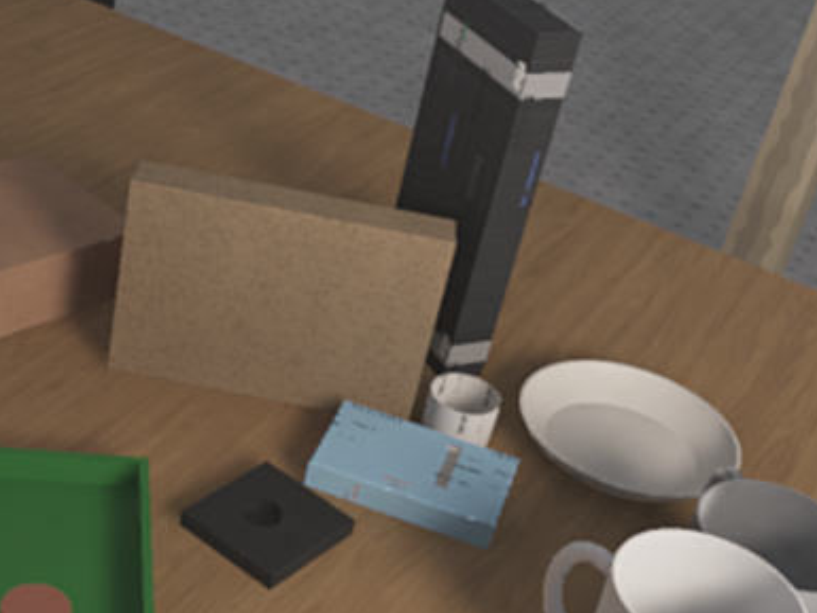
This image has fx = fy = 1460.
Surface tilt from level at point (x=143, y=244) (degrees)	90°
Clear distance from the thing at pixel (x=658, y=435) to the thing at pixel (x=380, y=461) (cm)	2.1cm
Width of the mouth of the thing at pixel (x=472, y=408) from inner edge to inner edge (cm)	4.3cm
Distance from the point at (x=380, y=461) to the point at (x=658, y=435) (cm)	21.8cm
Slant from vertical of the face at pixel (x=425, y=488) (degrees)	89°
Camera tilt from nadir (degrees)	60°
